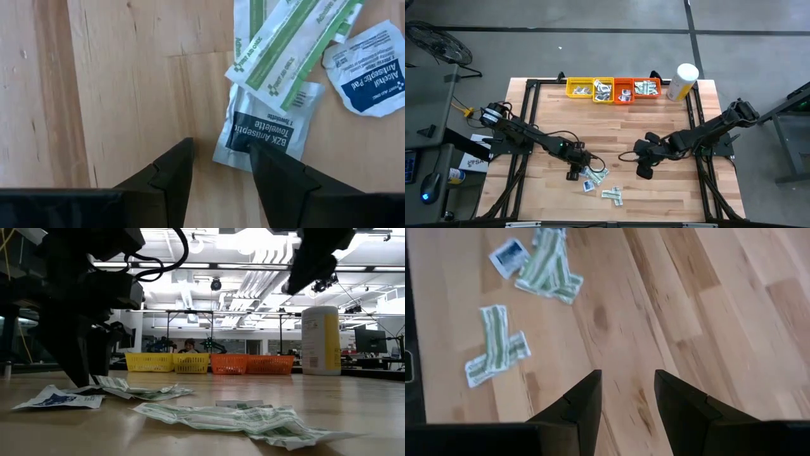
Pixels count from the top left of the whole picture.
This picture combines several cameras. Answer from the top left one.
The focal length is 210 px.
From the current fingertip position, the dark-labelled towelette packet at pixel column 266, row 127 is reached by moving 0.8 inches to the right, 0.6 inches up and 0.1 inches back.
